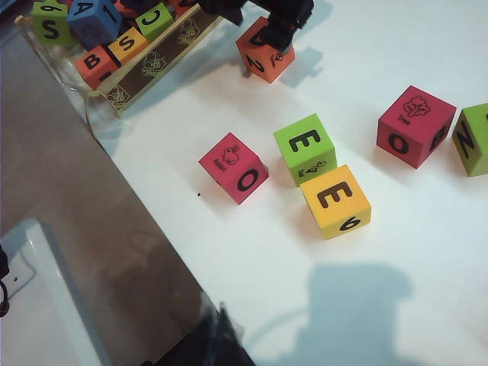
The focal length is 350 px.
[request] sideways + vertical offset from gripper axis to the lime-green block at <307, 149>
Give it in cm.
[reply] right 6.5, down 7.6
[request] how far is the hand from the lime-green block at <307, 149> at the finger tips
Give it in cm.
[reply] 28.0
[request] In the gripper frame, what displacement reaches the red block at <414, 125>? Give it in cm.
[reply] right 16.3, down 4.7, forward 25.5
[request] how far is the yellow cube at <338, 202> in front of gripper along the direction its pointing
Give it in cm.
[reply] 20.7
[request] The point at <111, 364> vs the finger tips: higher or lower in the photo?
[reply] lower
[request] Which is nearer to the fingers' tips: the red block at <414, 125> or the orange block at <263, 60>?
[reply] red block
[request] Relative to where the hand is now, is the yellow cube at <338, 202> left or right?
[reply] right
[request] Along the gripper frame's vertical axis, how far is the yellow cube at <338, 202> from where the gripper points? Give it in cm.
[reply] down 10.5
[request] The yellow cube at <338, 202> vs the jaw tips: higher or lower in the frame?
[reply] higher
